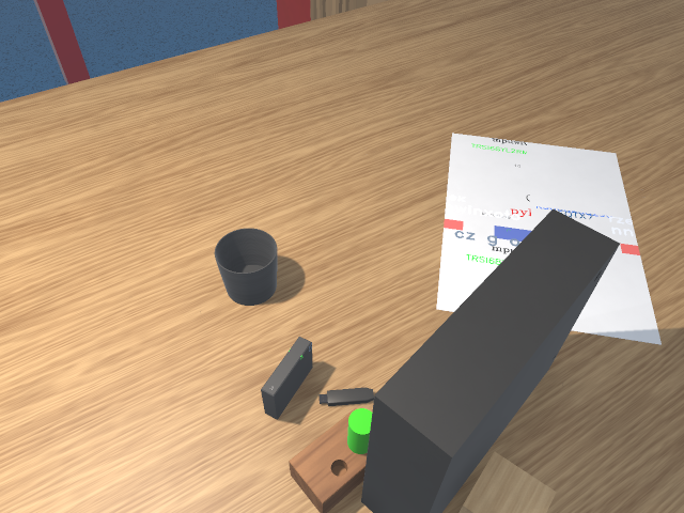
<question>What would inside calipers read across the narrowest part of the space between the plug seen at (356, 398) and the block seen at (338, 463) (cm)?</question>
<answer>1.7 cm</answer>
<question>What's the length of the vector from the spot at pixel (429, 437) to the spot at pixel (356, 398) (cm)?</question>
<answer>19.3 cm</answer>
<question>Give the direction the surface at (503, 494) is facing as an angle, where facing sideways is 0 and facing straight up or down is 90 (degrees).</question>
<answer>90 degrees</answer>
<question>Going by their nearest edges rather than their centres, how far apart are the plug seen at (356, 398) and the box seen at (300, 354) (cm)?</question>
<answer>1.9 cm</answer>
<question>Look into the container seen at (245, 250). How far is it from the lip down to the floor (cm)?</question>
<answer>4.9 cm</answer>
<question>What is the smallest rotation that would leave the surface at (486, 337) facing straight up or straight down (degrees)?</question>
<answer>0 degrees</answer>
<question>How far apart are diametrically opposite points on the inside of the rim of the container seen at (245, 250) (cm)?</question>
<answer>5.6 cm</answer>
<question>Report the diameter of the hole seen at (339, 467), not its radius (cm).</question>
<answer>1.2 cm</answer>
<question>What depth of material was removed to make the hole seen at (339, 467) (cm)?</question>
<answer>1.1 cm</answer>
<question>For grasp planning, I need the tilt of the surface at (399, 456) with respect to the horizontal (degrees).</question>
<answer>90 degrees</answer>
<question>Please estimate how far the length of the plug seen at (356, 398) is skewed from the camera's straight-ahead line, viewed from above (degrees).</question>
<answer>83 degrees</answer>
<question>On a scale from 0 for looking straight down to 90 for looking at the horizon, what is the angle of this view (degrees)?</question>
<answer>42 degrees</answer>
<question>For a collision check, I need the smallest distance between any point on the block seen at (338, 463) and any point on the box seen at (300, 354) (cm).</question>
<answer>4.3 cm</answer>
